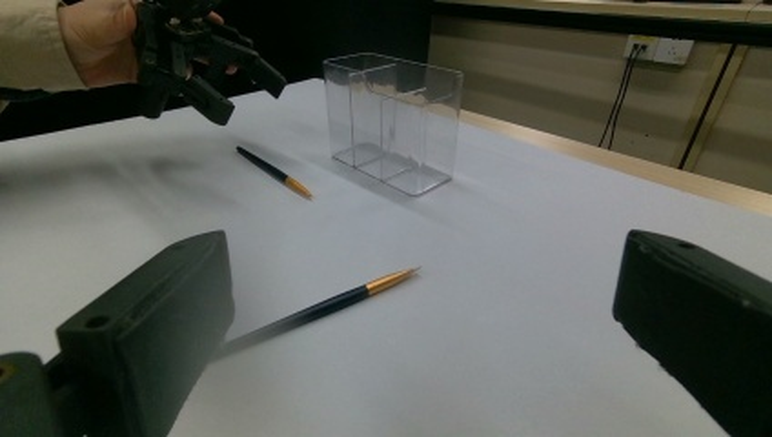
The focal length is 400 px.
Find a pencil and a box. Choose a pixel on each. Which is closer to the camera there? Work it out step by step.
Pencil: pixel (266, 168), depth ≈ 39.4 cm
Box: pixel (406, 130), depth ≈ 32.4 cm
Compare the depths: 32.4 < 39.4
Answer: box
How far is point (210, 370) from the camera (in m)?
0.203
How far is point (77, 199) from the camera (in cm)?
35.8
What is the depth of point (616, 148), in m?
1.402
